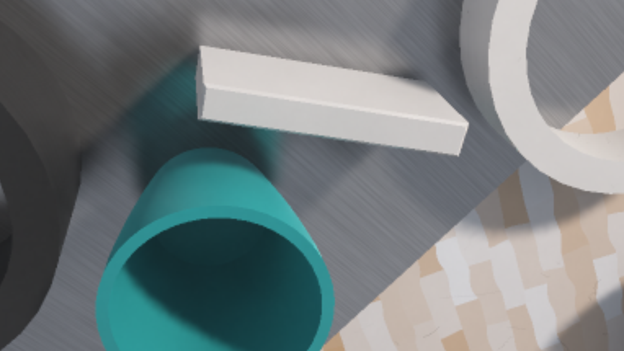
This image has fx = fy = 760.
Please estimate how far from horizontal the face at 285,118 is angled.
around 0 degrees

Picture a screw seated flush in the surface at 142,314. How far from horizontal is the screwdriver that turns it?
around 8 degrees

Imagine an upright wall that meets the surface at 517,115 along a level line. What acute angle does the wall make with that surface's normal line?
around 0 degrees

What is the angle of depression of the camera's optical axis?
around 65 degrees

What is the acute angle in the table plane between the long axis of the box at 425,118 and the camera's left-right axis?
around 12 degrees

